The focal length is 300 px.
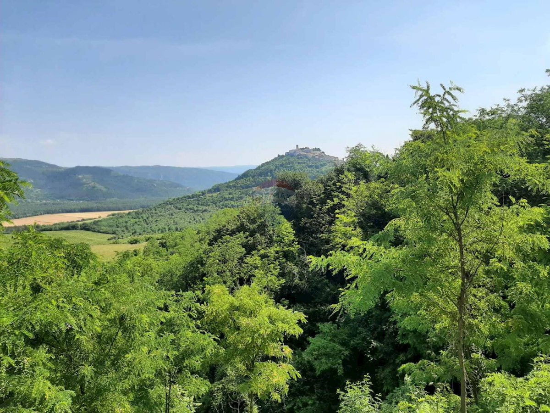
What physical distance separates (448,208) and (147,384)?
818cm

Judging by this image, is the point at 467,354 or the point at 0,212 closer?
the point at 0,212

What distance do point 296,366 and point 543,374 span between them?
45.7 feet

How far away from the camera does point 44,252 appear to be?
5.57 meters

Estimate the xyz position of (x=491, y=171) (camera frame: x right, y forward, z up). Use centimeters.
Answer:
(276, 385, 44)

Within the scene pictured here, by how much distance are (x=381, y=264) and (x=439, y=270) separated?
811 millimetres

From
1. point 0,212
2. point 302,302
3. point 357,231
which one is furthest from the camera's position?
point 302,302

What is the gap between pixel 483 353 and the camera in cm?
721

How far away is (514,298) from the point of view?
5.45 m

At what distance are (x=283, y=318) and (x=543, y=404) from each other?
28.7 feet

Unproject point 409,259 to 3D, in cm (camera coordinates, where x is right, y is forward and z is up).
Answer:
(193, 431, -76)

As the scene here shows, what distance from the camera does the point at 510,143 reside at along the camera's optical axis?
4328 millimetres

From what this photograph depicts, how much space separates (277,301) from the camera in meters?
23.2

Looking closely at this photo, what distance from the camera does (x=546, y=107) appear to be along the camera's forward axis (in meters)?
19.5

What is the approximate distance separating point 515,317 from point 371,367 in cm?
1135

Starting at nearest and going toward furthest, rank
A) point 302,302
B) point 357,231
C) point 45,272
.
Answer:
point 45,272, point 357,231, point 302,302

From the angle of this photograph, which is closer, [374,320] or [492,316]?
[492,316]

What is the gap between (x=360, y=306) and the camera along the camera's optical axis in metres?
4.68

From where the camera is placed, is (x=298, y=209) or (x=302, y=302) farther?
(x=298, y=209)

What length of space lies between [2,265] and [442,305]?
6.97m

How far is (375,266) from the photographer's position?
4.32 meters

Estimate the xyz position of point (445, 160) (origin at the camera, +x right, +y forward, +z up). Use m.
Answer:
(2.32, 4.11, 0.62)

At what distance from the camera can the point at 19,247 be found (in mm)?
5582
